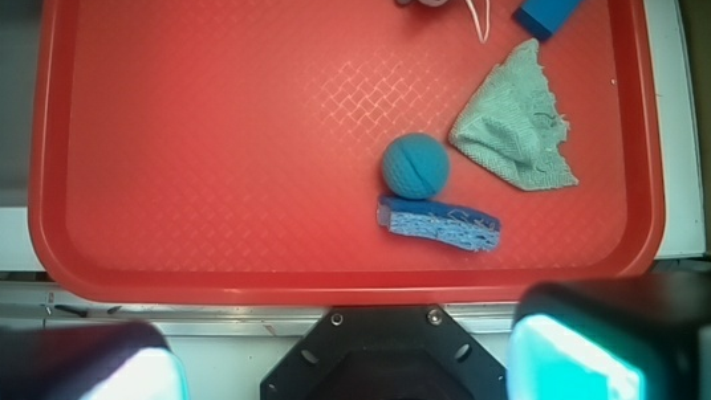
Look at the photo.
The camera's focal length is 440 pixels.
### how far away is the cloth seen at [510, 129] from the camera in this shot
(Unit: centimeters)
about 27.6 centimeters

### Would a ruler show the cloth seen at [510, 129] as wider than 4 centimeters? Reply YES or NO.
YES

